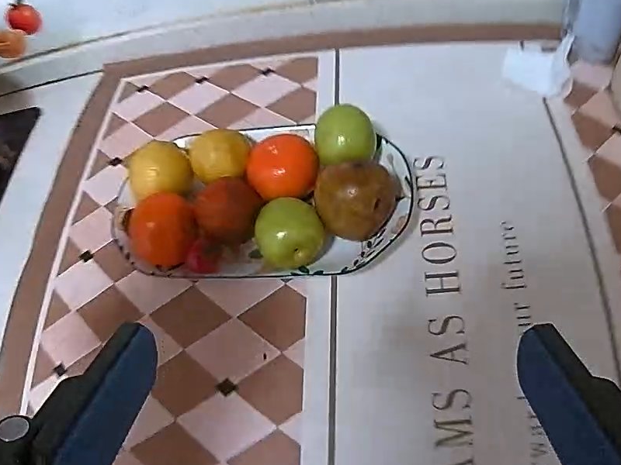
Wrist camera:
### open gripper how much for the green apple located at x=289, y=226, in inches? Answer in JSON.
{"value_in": 2.1}

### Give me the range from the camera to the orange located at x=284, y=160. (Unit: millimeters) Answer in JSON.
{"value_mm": 400}

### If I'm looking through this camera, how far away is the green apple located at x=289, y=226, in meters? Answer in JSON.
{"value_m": 0.362}

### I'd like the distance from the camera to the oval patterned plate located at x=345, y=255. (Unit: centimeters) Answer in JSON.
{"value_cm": 38.9}

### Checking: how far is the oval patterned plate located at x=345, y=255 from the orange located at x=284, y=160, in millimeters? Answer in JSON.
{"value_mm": 94}

